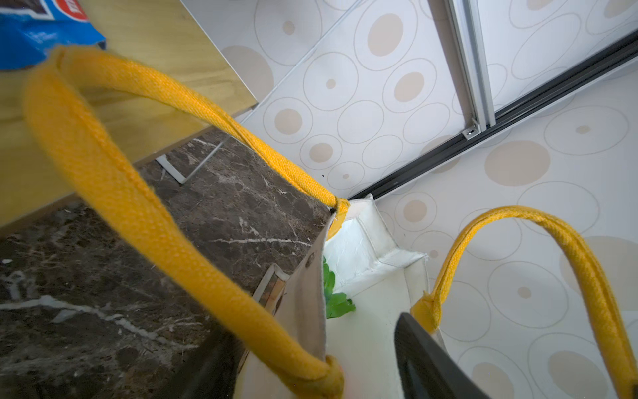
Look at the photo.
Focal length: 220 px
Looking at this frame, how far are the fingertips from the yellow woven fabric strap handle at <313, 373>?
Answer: ~0.7 inches
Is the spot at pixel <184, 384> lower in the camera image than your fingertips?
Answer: yes
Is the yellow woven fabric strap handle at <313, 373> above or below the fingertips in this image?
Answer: below
